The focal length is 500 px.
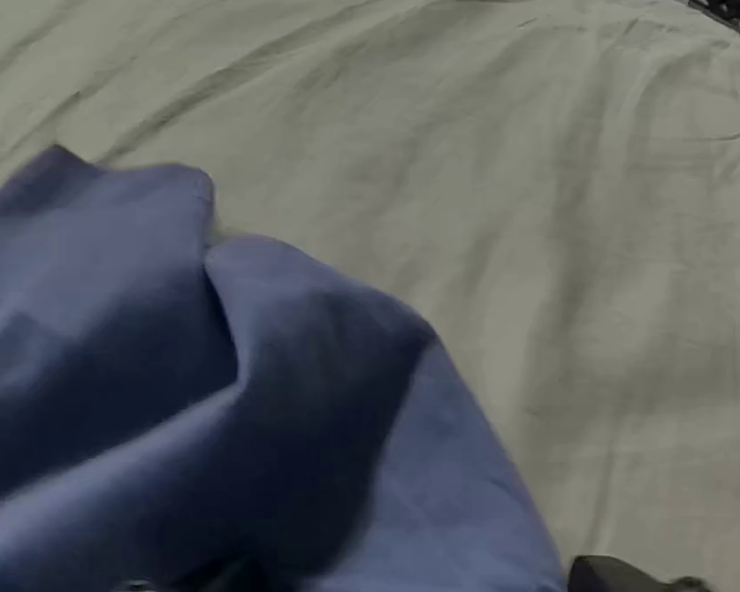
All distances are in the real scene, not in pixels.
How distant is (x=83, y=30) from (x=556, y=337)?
29.7cm

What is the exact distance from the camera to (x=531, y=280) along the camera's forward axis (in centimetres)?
14.7

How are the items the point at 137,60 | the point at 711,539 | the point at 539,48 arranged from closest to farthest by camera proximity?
1. the point at 711,539
2. the point at 137,60
3. the point at 539,48

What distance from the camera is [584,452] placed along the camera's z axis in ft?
0.373

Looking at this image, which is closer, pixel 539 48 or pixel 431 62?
pixel 431 62

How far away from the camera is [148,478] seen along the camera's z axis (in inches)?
3.50

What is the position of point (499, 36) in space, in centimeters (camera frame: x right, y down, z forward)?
(7.1, -15.2, 26.1)

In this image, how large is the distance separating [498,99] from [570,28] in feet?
0.471

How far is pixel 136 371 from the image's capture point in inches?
4.37

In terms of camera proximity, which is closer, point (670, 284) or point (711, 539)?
point (711, 539)

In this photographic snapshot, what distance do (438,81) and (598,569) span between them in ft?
0.667

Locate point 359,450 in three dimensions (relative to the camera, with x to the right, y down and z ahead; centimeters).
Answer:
(-0.3, 3.6, 11.3)

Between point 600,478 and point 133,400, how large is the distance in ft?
0.379

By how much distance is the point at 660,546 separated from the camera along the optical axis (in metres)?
0.099

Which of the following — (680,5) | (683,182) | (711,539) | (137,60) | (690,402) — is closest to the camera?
(711,539)

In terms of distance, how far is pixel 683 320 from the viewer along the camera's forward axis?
144 millimetres

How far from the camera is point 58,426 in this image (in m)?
0.103

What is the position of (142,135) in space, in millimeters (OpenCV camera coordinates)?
(-87, -62, 176)

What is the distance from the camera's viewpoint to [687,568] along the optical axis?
95 millimetres

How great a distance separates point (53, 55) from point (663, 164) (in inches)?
12.36

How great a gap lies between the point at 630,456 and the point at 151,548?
0.382 ft

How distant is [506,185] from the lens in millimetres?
174

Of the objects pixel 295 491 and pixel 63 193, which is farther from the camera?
pixel 63 193
